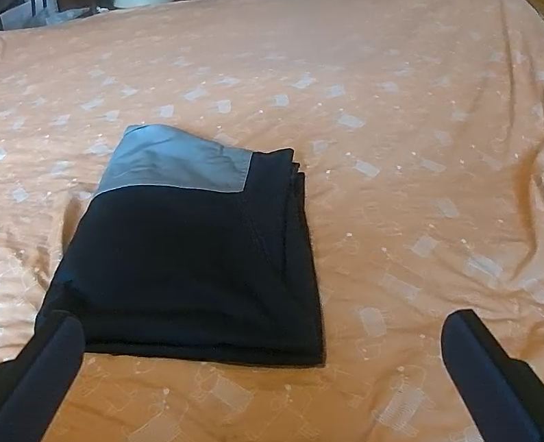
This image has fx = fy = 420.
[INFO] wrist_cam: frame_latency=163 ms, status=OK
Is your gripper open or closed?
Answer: It's open
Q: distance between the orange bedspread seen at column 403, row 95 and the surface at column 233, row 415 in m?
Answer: That's roughly 0.569 meters.
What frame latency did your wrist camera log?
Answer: 163 ms
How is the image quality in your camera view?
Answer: The picture is slightly soft and grainy, but the scene is evenly lit enough to make out clearly.
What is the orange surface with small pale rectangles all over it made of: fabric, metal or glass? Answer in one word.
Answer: Fabric
